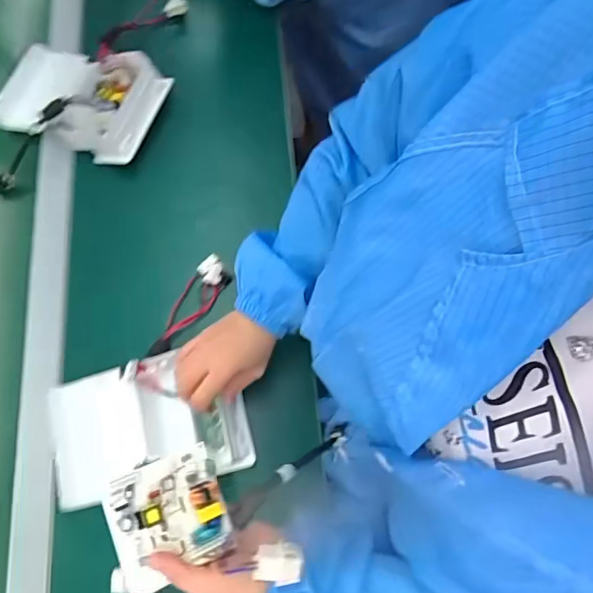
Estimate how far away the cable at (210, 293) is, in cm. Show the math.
Opposite edges: (219, 257), (145, 358)
Physical size ≈ 15.4 cm
Size in pixels = sqrt((219 - 145)^2 + (358 - 257)^2) = 125 px
Focal length ≈ 480 px
Depth = focal length * physical size / size in pixels = 480 * 15.4 / 125 = 59.1 cm
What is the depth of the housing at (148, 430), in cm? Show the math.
Opposite edges: (53, 447), (244, 401)
Physical size ≈ 21.8 cm
Size in pixels = sqrt((244 - 53)^2 + (447 - 401)^2) = 196 px
Depth = focal length * physical size / size in pixels = 480 * 21.8 / 196 = 53.4 cm
